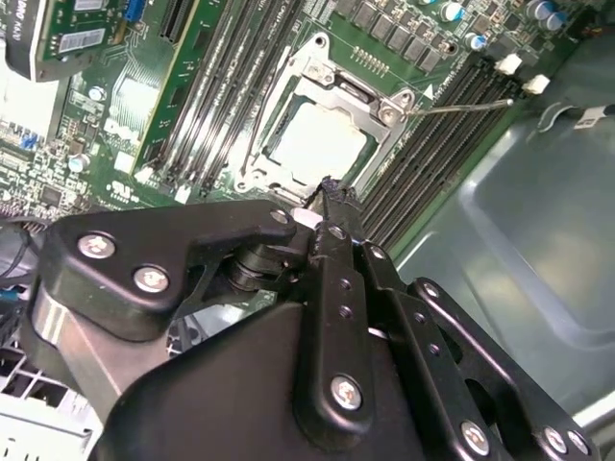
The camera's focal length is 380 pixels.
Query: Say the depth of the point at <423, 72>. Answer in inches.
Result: About 8.0 in from the camera.
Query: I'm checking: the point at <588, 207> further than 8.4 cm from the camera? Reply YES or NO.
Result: YES
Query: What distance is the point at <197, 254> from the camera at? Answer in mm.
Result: Roughly 87 mm from the viewpoint.
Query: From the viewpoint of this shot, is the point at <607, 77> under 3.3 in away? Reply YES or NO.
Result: NO
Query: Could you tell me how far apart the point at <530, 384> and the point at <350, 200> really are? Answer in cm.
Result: Estimated: 9.0 cm.
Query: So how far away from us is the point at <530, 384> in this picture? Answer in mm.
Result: Maybe 94 mm.
